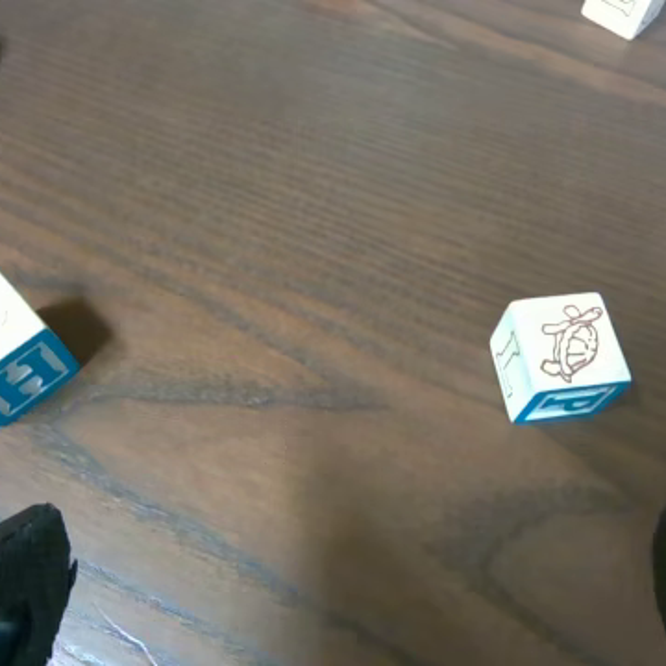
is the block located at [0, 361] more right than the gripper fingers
no

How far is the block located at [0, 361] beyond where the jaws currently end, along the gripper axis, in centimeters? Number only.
7.6

